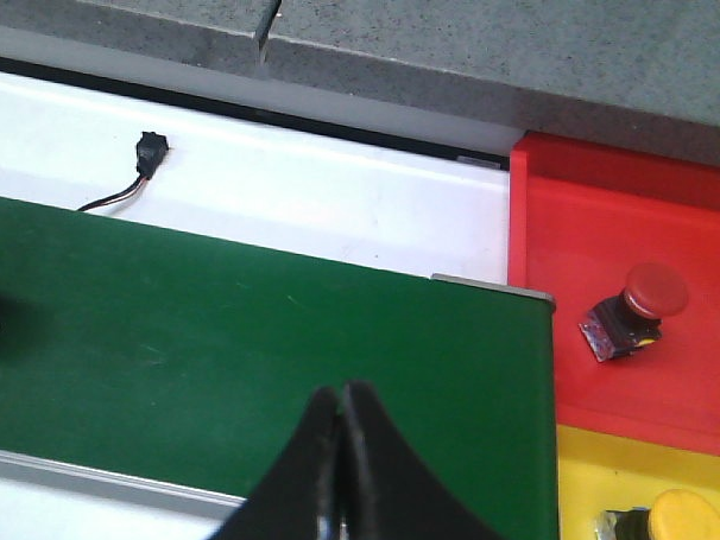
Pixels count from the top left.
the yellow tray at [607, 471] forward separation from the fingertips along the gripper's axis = 21 centimeters.
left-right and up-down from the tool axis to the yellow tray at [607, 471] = 17 centimeters right, 18 centimeters down.
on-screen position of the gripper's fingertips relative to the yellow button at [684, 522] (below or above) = Above.
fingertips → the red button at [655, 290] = 32 centimeters.
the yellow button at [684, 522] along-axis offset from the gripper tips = 13 centimeters.
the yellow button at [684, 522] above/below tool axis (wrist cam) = 15 centimeters down.
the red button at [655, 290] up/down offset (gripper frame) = 7 centimeters down.
